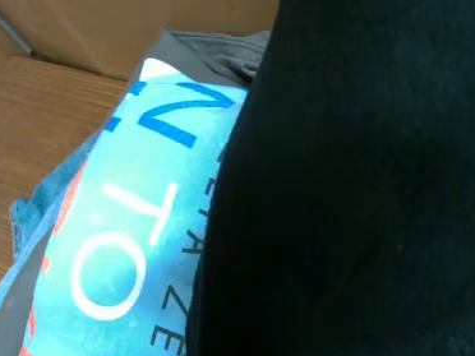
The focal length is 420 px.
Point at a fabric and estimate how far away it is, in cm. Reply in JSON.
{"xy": [102, 346], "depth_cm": 16.4}
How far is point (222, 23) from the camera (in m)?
0.267
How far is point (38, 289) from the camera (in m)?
0.174
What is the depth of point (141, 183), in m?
0.174
